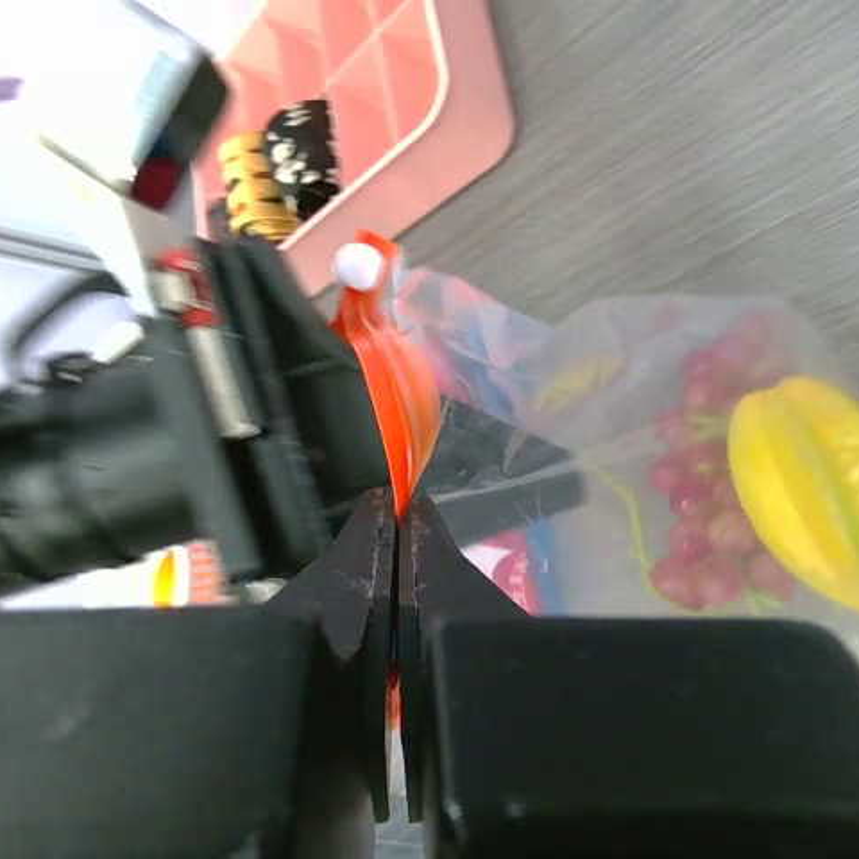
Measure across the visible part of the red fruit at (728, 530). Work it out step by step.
Real size ≈ 2.3 cm
Edges: (719, 511), (740, 553)
Apparent size = √((740 - 719)² + (553 - 511)²) = 47 px
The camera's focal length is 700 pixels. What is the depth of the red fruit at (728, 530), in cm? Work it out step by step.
Distance = focal length · real size / apparent size = 700 · 2.3 / 47 = 34.3 cm
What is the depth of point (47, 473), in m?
0.18
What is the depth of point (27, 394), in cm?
18.8
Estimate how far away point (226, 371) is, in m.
0.17
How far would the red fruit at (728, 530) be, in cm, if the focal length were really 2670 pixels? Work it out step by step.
Distance = focal length · real size / apparent size = 2670 · 2.3 / 47 = 130.7 cm
